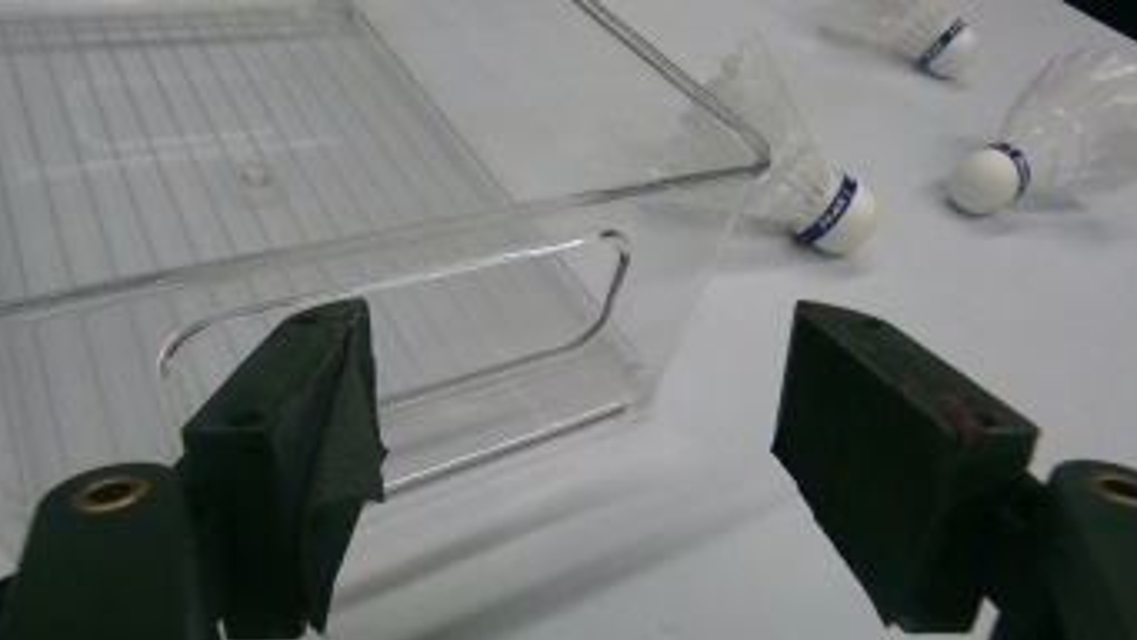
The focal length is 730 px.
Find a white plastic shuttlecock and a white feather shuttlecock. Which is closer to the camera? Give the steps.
White plastic shuttlecock: at (1075, 145), depth ≈ 29.3 cm
White feather shuttlecock: at (811, 198), depth ≈ 25.0 cm
Compare the depths: 25.0 < 29.3
Answer: white feather shuttlecock
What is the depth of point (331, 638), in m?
0.15
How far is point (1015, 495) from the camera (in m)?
0.08
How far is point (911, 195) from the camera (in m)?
0.31
